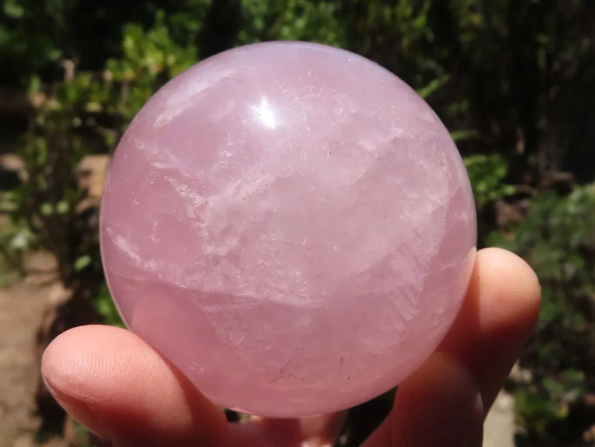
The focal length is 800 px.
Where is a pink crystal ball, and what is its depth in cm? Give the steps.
Pixel: (288, 229)
Opposite edges: (142, 110), (436, 345)
Size in pixels = √((436 − 142)² + (345 − 110)²) = 376 px
Real size ≈ 6.5 cm
Depth = focal length × real size ÷ size in pixels = 800 × 6.5 ÷ 376 = 13.8 cm
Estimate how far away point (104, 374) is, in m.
0.14
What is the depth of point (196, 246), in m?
0.13
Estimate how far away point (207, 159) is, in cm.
13.6
